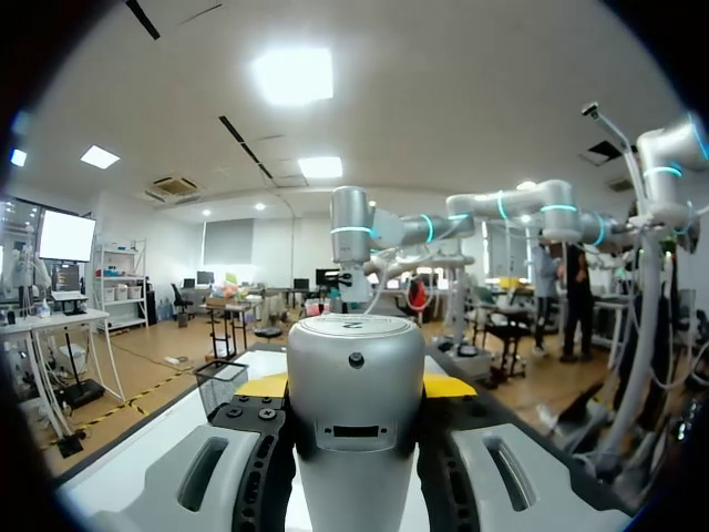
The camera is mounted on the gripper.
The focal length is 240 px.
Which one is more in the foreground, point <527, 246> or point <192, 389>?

point <192, 389>

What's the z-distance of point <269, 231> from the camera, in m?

4.8

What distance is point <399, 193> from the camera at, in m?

4.1

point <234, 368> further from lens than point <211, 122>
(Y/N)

N

